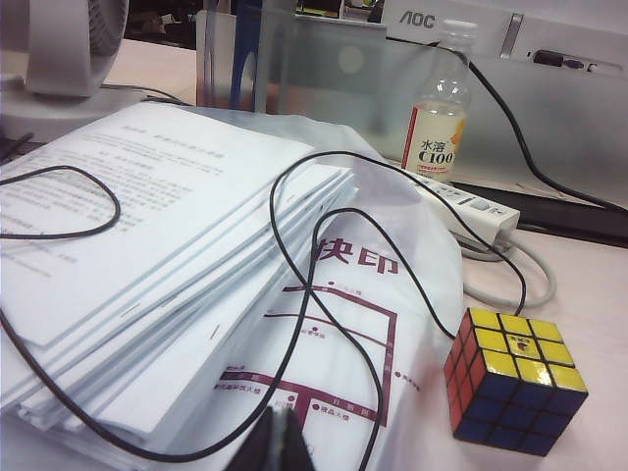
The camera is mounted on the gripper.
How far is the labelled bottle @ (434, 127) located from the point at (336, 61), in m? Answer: 0.175 meters.
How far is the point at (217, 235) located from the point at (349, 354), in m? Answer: 0.111 meters.
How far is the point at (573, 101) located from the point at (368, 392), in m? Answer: 0.529 meters.
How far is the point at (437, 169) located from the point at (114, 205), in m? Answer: 0.379 meters.
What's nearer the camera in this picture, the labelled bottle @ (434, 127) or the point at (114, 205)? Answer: The point at (114, 205).
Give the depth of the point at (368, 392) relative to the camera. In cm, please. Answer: 25.8 centimeters.
